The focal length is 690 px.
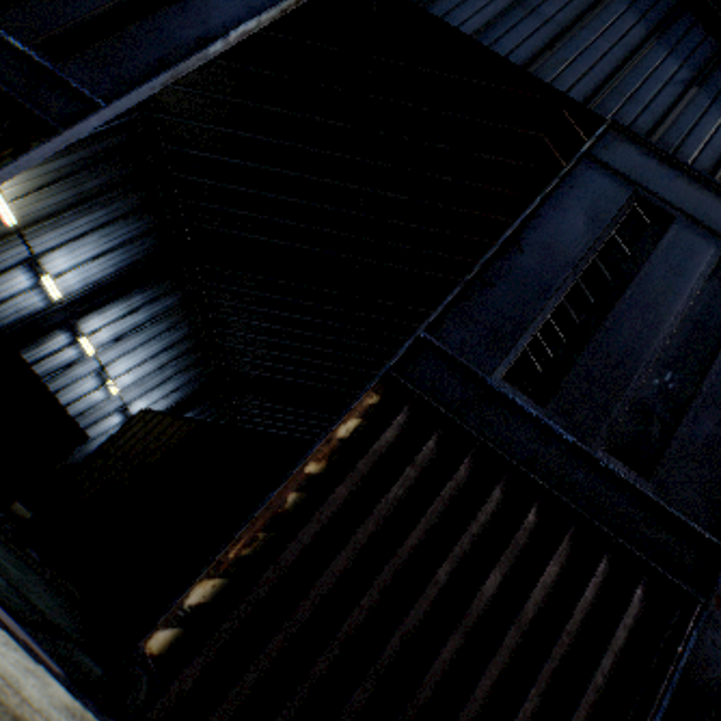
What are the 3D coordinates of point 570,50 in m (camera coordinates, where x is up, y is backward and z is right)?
(5.80, -11.96, 3.93)

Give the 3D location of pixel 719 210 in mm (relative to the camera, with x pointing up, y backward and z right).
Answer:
(2410, -10140, 5775)

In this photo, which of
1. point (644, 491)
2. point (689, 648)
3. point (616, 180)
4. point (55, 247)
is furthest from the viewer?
point (55, 247)

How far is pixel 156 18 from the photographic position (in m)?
11.4

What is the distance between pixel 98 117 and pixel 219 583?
679 cm

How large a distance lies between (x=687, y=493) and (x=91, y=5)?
38.0 ft

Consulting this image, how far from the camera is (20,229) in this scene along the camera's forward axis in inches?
962

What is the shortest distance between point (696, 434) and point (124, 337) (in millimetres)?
28599

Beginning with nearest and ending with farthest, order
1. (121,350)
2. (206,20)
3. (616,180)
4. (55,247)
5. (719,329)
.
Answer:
(719,329) < (616,180) < (206,20) < (55,247) < (121,350)

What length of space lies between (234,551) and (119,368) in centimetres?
2882

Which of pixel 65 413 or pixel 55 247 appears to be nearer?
pixel 65 413

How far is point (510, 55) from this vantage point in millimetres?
11799

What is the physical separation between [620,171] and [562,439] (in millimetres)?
4761

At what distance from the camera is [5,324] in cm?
2798

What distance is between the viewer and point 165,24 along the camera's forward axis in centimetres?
1138

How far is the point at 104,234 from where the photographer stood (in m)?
27.2

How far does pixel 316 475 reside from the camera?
8.18m

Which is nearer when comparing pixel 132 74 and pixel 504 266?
pixel 504 266

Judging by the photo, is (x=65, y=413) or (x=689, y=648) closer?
(x=689, y=648)

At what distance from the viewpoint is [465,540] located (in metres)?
7.81

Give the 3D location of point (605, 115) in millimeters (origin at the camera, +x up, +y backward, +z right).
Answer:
(4304, -11230, 4298)

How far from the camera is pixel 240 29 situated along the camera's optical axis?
11.3 metres

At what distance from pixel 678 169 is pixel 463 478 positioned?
21.3ft
